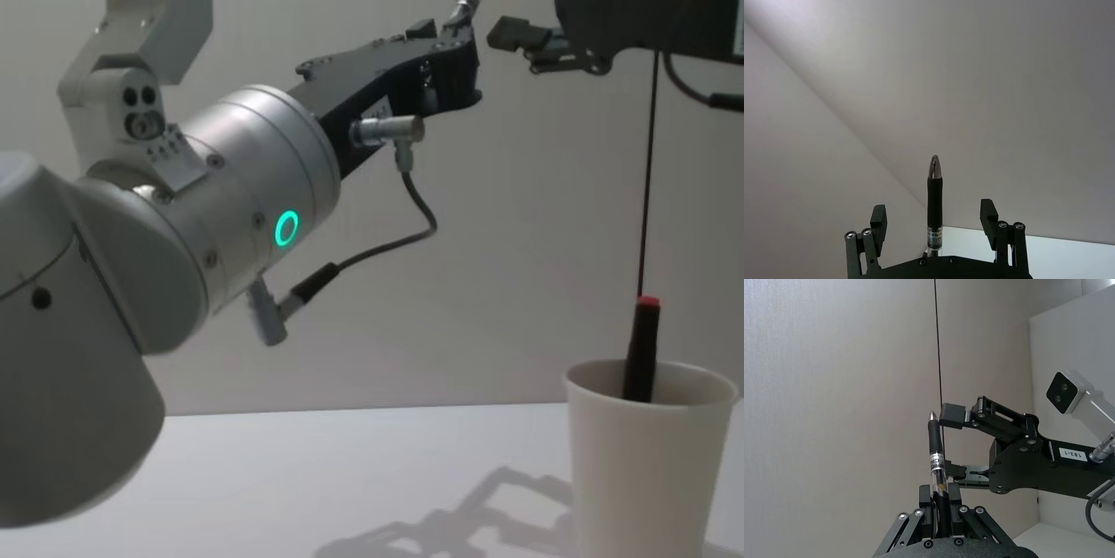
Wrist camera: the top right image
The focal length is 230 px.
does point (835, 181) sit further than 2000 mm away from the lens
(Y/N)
N

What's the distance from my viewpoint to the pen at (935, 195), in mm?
149 mm

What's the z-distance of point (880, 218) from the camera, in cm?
15.6 cm

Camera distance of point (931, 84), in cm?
42.9 cm

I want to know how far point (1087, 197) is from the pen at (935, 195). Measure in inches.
13.5 in

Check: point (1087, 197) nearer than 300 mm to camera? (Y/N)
N

